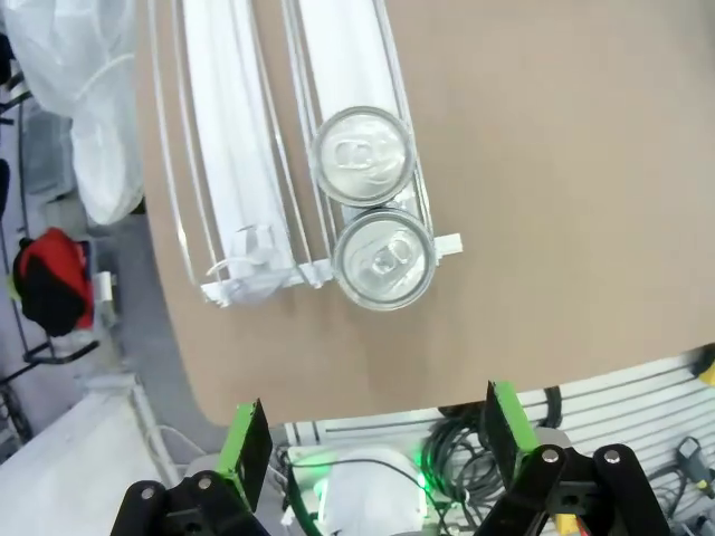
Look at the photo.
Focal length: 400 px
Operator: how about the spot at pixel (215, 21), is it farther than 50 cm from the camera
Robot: no
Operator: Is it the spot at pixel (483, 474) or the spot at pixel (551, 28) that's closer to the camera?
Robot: the spot at pixel (551, 28)
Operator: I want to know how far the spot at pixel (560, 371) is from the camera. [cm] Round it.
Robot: 38 cm
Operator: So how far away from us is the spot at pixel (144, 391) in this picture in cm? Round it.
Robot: 147 cm
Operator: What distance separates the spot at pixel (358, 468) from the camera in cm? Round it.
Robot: 53 cm
